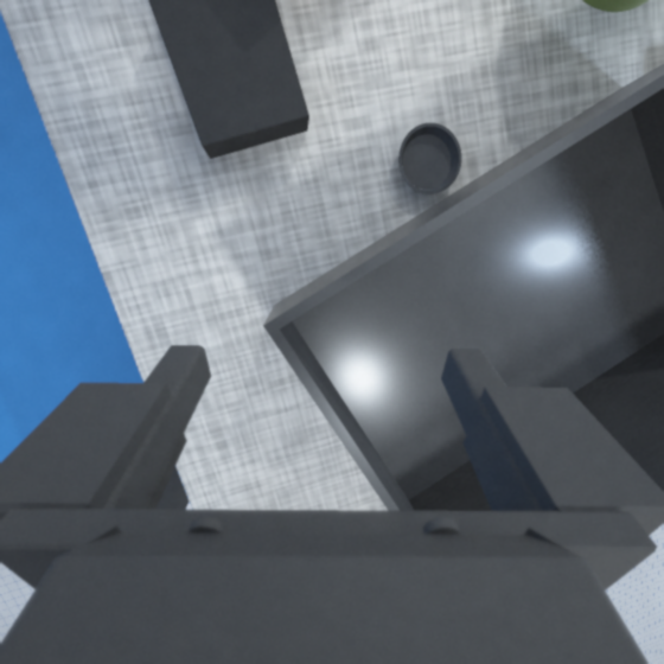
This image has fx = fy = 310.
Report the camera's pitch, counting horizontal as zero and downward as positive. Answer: 78 deg
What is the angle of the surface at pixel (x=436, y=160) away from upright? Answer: 90 deg
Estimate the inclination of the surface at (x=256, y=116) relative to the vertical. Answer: 90 deg
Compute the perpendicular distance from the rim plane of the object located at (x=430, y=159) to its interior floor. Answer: 0.8 cm
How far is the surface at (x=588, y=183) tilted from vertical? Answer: 90 deg
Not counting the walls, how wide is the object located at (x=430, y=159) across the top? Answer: 5.5 cm
